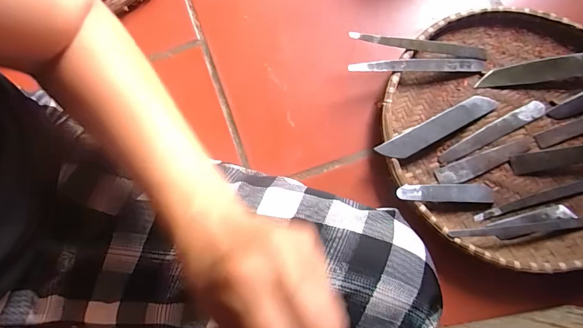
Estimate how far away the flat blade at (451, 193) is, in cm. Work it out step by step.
Edges: (395, 193), (492, 193)
True span: about 11.7 cm
Span in the image = 492 - 395 = 97 px
Focal length: about 370 px
Distance from the camera = focal length * true span / span in the image = 370 * 11.7 / 97 = 44.6 cm
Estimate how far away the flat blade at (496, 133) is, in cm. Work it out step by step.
Edges: (437, 160), (544, 105)
True span: about 15.5 cm
Span in the image = sqrt((544 - 437)^2 + (160 - 105)^2) = 120 px
Distance from the camera = focal length * true span / span in the image = 370 * 15.5 / 120 = 47.8 cm
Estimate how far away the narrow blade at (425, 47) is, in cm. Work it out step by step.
Edges: (348, 33), (486, 55)
True span: about 18.3 cm
Span in the image = sqrt((486 - 348)^2 + (55 - 33)^2) = 140 px
Distance from the camera = focal length * true span / span in the image = 370 * 18.3 / 140 = 48.4 cm
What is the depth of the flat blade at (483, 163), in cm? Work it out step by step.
Edges: (437, 180), (531, 144)
True span: about 12.7 cm
Span in the image = sqrt((531 - 437)^2 + (180 - 144)^2) = 101 px
Distance from the camera = focal length * true span / span in the image = 370 * 12.7 / 101 = 46.5 cm
